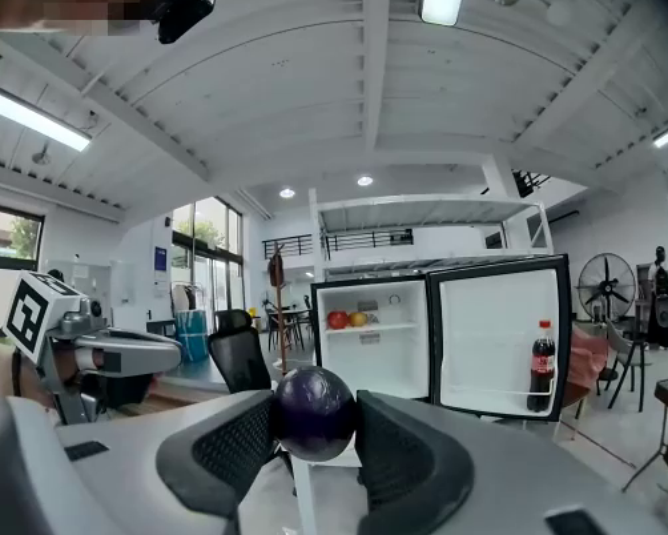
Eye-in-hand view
Operator: Tell me the distance from the camera to the point at (363, 320).
Robot: About 0.77 metres
Operator: Give me the range from the camera to the point at (382, 136).
Robot: About 2.03 metres
Operator: I want to know how far the point at (269, 173) is from the camera.
Robot: About 2.11 metres
Operator: The point at (367, 189) is how far from the camera?
Robot: About 4.89 metres
Operator: Compute the norm of the vector from the point at (172, 167) to the point at (269, 173).
Robot: About 1.16 metres
